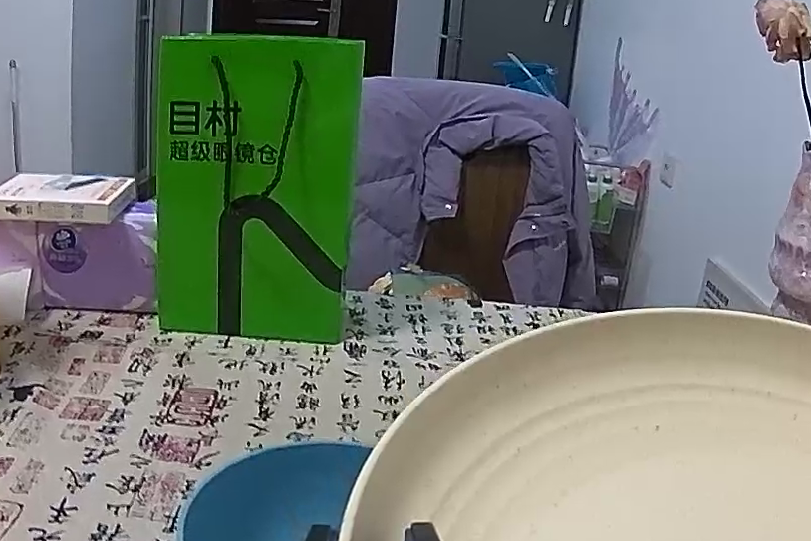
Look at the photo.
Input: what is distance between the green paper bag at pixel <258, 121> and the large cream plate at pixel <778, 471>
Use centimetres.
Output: About 53.0 cm apart.
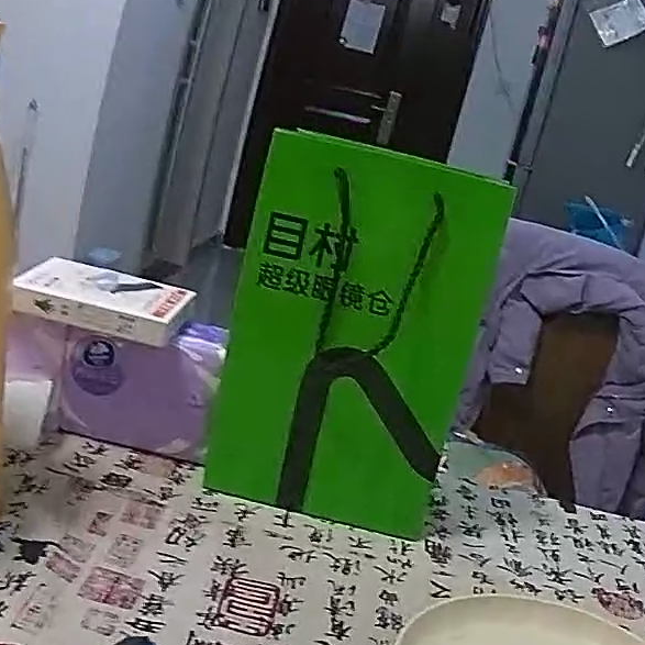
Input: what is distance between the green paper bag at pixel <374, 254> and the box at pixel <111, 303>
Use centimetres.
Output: About 20.7 cm apart.
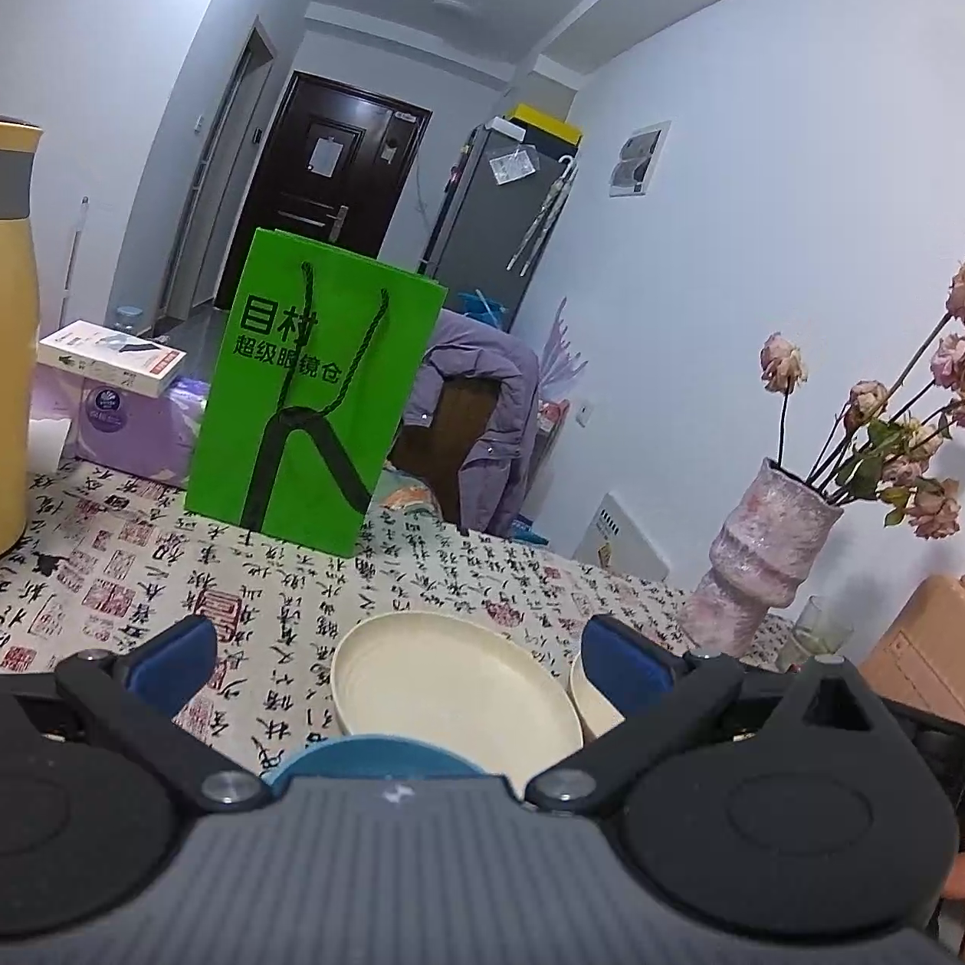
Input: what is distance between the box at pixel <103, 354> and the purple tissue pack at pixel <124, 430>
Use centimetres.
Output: About 8.0 cm apart.
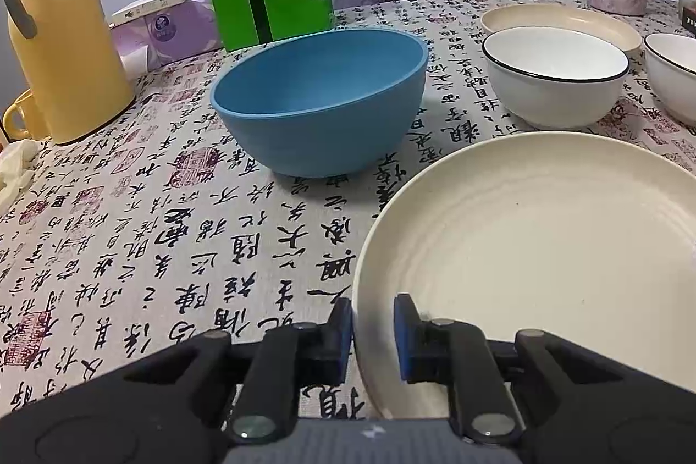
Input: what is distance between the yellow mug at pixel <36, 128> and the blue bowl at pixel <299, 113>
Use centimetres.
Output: About 58.8 cm apart.
